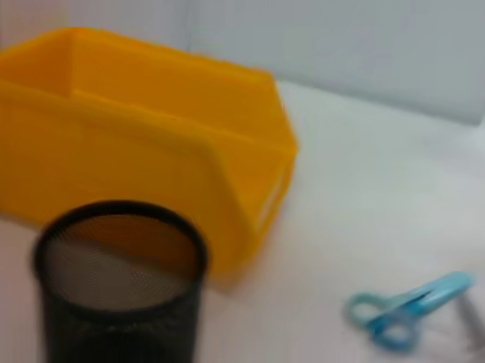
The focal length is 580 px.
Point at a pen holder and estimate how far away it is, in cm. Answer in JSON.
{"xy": [120, 288], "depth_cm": 33.7}
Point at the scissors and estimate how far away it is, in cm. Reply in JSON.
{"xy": [410, 310], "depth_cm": 40.8}
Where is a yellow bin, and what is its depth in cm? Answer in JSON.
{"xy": [129, 144], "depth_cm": 37.7}
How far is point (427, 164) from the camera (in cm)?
63.6
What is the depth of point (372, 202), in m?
0.55
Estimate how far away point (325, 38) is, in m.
0.78
